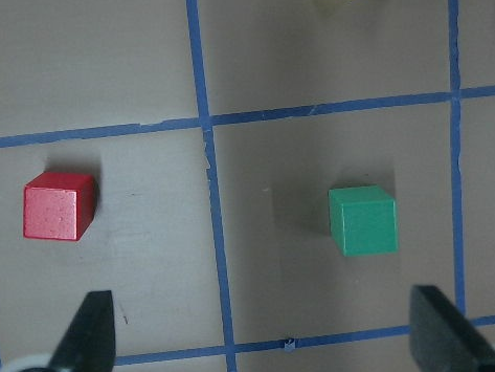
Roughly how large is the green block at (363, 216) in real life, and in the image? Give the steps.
Real size ≈ 6.4 cm
Edge pixels: (361, 186), (366, 254)
Size in pixels = sqrt((366 - 361)^2 + (254 - 186)^2) = 68 px
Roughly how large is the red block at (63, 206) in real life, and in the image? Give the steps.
Real size ≈ 6.3 cm
Edge pixels: (24, 204), (93, 208)
Size in pixels = sqrt((93 - 24)^2 + (208 - 204)^2) = 69 px
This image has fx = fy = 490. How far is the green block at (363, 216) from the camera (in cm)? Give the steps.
Distance from the camera = focal length * real size / size in pixels = 490 * 6.4 / 68 = 46.1 cm
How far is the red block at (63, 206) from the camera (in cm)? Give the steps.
Distance from the camera = focal length * real size / size in pixels = 490 * 6.3 / 69 = 44.7 cm
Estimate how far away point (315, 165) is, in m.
0.47
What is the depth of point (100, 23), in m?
0.45
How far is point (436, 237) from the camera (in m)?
0.49
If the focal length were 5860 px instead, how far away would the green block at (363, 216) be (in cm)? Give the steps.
Distance from the camera = focal length * real size / size in pixels = 5860 * 6.4 / 68 = 551.5 cm
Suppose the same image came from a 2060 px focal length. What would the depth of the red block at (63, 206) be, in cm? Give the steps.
Distance from the camera = focal length * real size / size in pixels = 2060 * 6.3 / 69 = 188.1 cm
